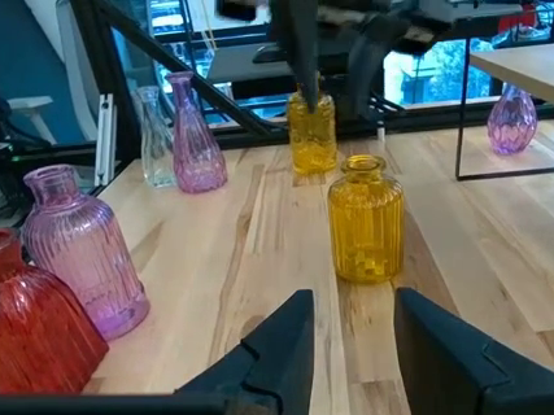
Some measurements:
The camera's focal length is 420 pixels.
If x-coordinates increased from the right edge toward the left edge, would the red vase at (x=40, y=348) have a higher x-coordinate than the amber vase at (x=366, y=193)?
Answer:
yes
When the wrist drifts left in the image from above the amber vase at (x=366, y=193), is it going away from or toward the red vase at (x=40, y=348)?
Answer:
toward
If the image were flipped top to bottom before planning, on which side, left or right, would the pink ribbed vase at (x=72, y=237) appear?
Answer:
left
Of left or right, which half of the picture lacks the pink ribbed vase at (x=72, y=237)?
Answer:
right
